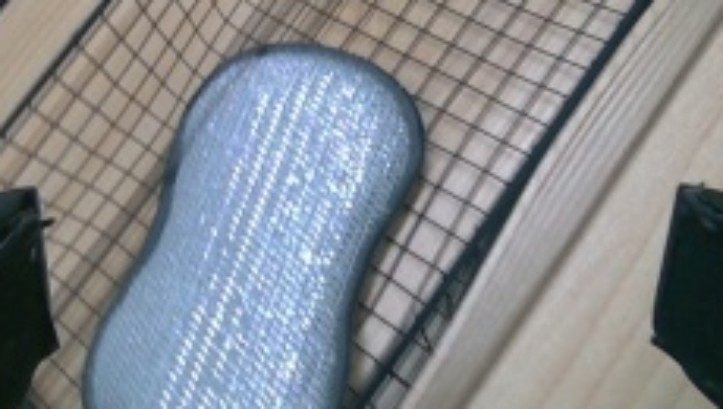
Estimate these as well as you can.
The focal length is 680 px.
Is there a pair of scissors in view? No, there are no scissors in view.
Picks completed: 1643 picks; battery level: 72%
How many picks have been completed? 1643 picks have been completed.
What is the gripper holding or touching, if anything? Nothing
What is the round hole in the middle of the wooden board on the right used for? There is no hole; the wood is solid.
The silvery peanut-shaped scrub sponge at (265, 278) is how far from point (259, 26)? Approximately 0.13 m.
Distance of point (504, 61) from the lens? Point (504, 61) sits about 0.28 m away.
